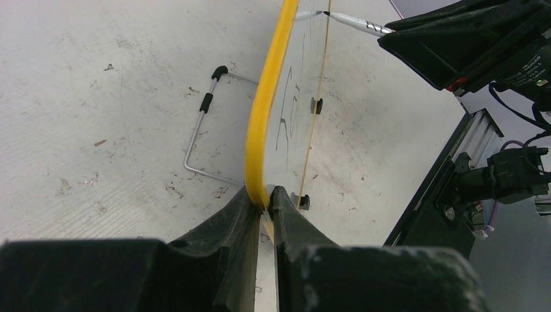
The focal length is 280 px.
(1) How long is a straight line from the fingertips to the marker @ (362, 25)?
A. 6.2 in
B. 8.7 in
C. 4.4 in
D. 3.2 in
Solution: B
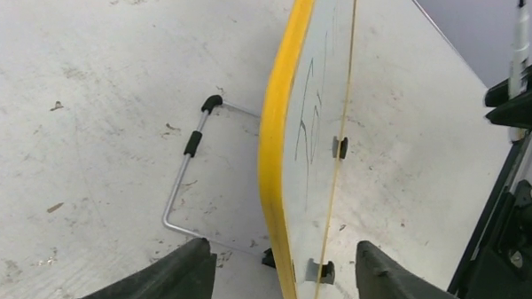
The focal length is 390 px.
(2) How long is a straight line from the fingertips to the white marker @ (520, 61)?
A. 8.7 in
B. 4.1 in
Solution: A
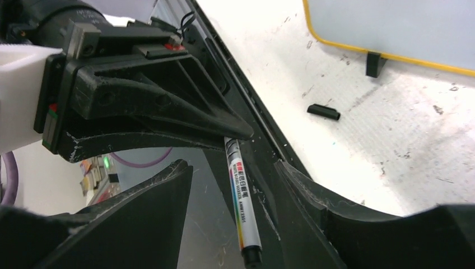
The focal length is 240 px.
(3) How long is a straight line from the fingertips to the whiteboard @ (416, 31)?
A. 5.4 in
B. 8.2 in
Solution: B
